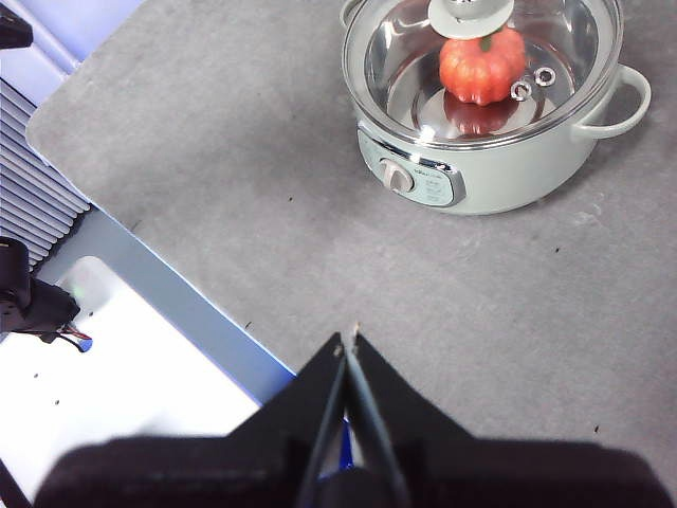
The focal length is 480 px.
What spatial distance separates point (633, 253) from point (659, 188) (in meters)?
0.08

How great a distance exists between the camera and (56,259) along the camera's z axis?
1.61 m

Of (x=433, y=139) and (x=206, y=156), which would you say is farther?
(x=206, y=156)

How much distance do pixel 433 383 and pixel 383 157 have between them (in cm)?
22.0

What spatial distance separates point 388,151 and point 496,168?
9.6 cm

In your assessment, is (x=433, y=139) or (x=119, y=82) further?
(x=119, y=82)

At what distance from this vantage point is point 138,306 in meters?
0.57

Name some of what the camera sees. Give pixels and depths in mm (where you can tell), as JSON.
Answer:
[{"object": "orange pumpkin", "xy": [482, 65], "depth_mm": 457}, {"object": "glass lid", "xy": [570, 42]}]

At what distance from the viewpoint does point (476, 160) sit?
39.7 centimetres

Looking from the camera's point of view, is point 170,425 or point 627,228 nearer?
point 627,228

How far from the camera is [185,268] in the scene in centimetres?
57.6

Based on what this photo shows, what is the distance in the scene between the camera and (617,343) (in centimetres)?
42.7

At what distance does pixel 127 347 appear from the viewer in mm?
552

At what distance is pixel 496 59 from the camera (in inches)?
17.90

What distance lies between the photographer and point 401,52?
0.52 m

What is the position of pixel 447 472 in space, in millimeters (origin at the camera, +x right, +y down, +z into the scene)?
(11, 25, 53)

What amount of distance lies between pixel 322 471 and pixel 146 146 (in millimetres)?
675

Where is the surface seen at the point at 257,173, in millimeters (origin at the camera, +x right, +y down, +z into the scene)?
(-114, -101, 607)
